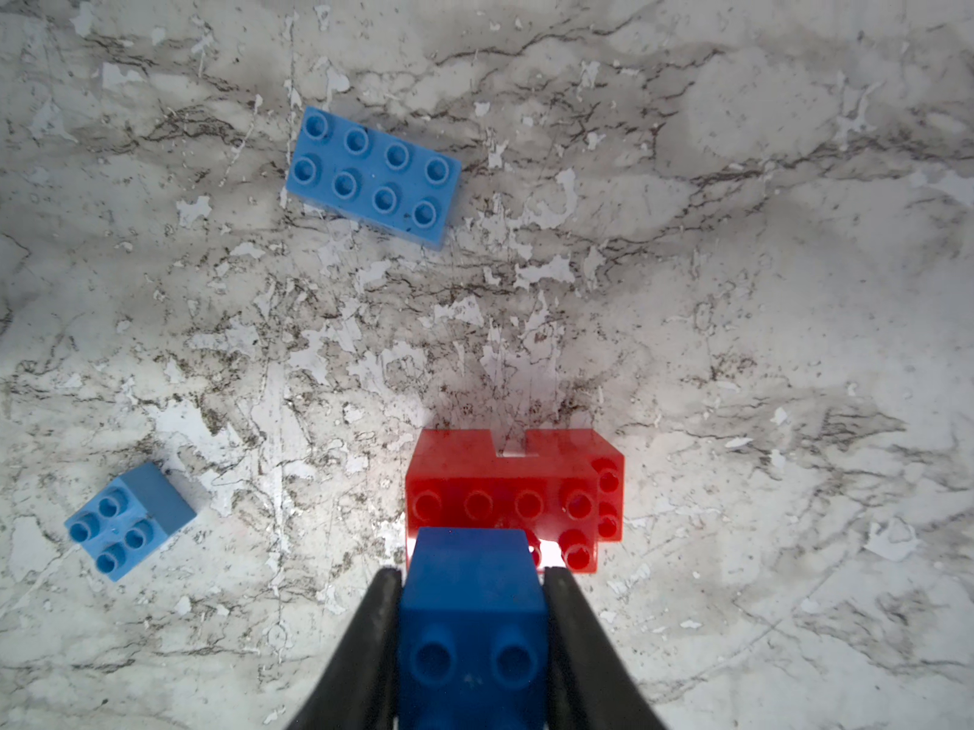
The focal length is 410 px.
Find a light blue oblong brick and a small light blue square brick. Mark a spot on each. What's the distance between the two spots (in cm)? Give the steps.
Light blue oblong brick: at (372, 177), depth ≈ 16.1 cm
Small light blue square brick: at (129, 520), depth ≈ 17.2 cm
Difference across the image ≈ 16.7 cm
Depth difference = 17.2 - 16.1 = 1.1 cm
Straight-line distance = √(difference across the image² + depth difference²) = √(16.7² + 1.1²) = 16.7 cm
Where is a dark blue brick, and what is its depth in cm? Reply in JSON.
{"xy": [472, 607], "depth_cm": 7.7}
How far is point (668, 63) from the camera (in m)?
0.176
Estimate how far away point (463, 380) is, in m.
0.187
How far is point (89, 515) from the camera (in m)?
0.171
